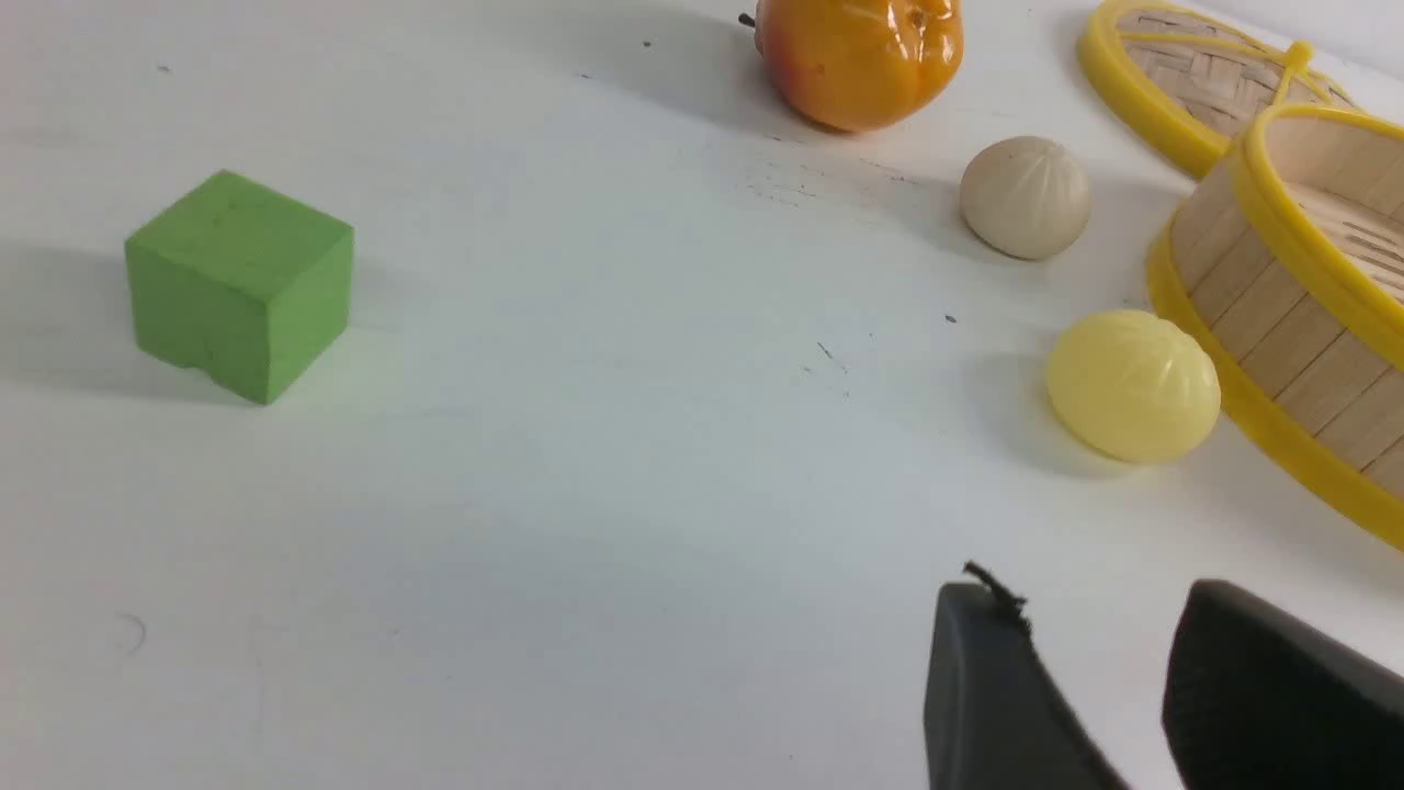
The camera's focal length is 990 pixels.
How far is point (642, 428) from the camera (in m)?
0.27
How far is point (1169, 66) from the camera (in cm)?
54.7
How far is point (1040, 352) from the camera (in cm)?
36.0
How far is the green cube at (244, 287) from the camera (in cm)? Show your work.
Real span ≈ 5.4 cm
Edges: (131, 236), (342, 331)
Apparent span = √((342 - 131)² + (331 - 236)²) = 231 px
Distance = focal length · real span / apparent span = 990 · 5.4 / 231 = 23.1 cm
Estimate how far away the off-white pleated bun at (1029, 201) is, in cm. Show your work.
Real span ≈ 5.0 cm
Edges: (981, 152), (1071, 243)
Apparent span = √((1071 - 981)² + (243 - 152)²) = 128 px
Distance = focal length · real span / apparent span = 990 · 5.0 / 128 = 38.7 cm
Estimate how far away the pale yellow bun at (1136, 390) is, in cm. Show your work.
Real span ≈ 5.4 cm
Edges: (1061, 337), (1205, 438)
Apparent span = √((1205 - 1061)² + (438 - 337)²) = 176 px
Distance = focal length · real span / apparent span = 990 · 5.4 / 176 = 30.4 cm
